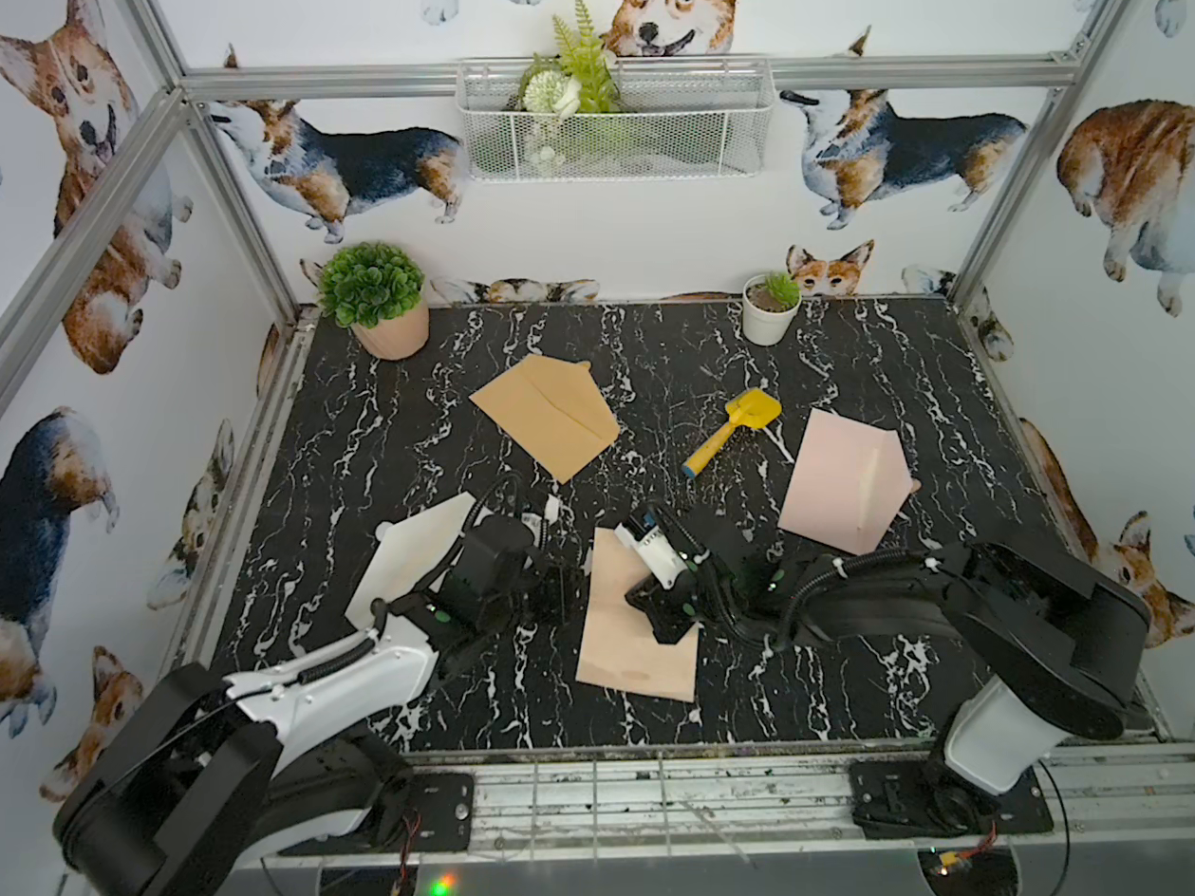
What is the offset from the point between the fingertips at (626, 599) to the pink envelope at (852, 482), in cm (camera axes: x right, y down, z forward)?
32.6, -12.6, 12.0
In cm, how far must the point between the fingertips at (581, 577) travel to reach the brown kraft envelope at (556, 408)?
29.8
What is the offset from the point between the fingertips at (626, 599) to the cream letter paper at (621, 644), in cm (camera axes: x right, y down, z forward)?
-0.8, 5.0, -1.5
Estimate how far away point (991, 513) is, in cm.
98.4
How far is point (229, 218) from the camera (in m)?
1.076
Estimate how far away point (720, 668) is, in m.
0.853
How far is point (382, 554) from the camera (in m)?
0.917
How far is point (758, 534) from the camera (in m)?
0.961
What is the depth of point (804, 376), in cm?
114.5
